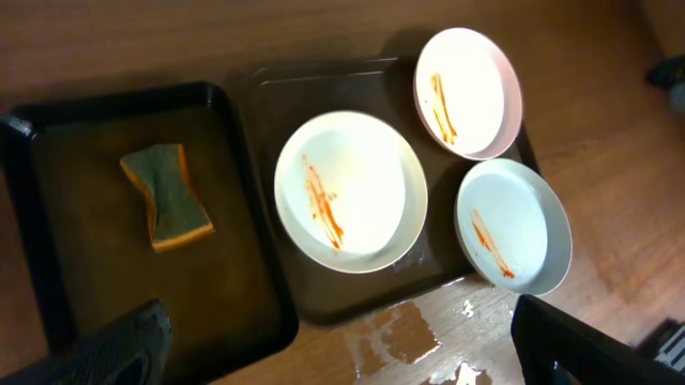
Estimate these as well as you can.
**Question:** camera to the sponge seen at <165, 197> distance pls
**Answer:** 32.5 cm

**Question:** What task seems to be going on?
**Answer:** The gripper seems to be set up to clean the stained dishes.

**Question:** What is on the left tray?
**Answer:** A green and orange sponge

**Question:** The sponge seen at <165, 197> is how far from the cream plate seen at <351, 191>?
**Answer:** 19.8 cm

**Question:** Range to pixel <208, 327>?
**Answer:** 33.3 cm

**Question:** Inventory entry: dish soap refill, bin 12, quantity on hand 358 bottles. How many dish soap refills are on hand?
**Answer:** 358 bottles

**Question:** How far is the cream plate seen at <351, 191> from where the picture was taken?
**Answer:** 41.5 cm

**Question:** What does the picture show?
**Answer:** A wooden surface seen from above, with two dark trays, a green and orange sponge, three shallow dishes with reddish-orange smears, and some spilled liquid.

